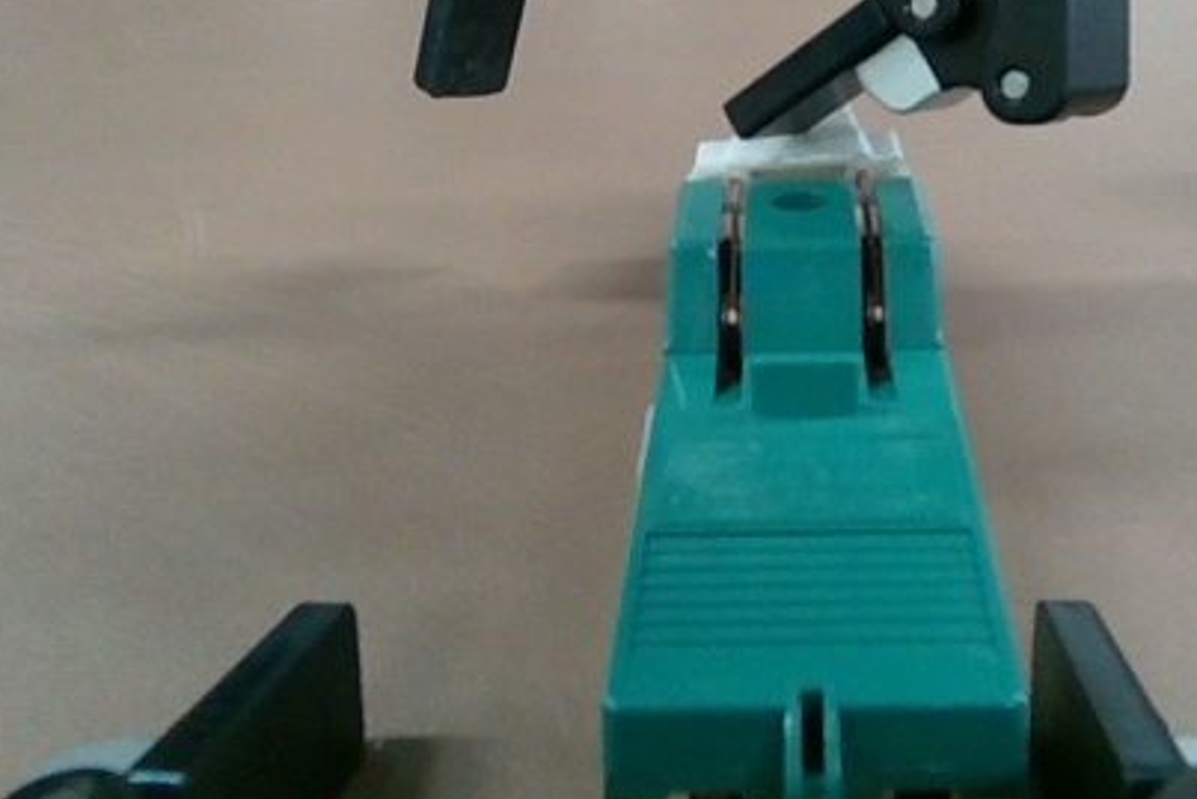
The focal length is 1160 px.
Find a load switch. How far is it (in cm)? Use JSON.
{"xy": [809, 548], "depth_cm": 13.8}
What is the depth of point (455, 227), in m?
0.307
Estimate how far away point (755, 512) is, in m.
0.144
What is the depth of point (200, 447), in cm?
21.3
